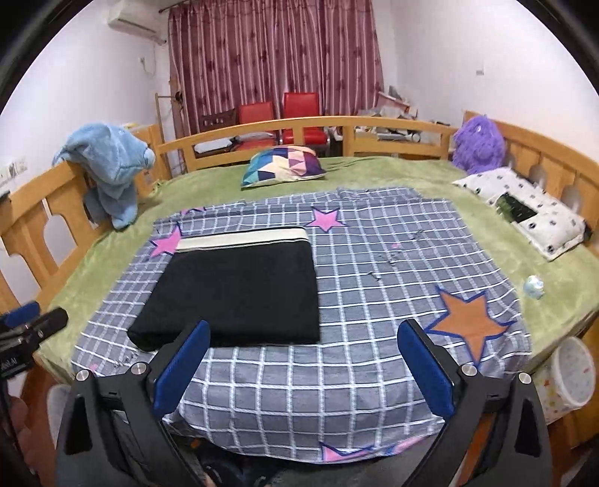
I'd like the distance from the camera to the point at (164, 360). In millimetres, please. A rough figure will do.
That's 74 mm.
In this picture, how far from the camera is the point at (224, 117) (millimetres)? A rough figure will do.
Approximately 2089 mm.
The point at (378, 106) — depth (millimetres)? A rough figure will do.
Roughly 2046 mm.
Is the point at (283, 185) more in the foreground than the point at (333, 364)? Write 1 for yes and 0 for no.
0
Of the point at (195, 182) and the point at (151, 288), which sits deeper in the scene?
It's the point at (195, 182).
